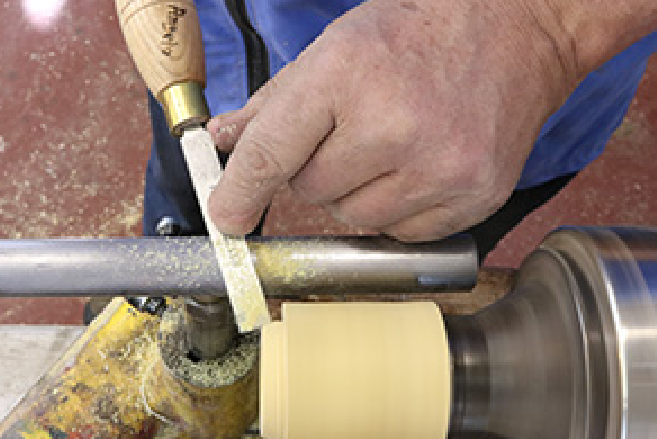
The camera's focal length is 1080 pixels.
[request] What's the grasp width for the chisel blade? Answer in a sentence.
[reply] It's about 1.9cm across.
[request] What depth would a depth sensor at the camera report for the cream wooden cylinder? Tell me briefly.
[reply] Close to 56.3cm.
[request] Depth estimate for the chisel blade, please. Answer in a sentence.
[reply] That's 60.2cm.
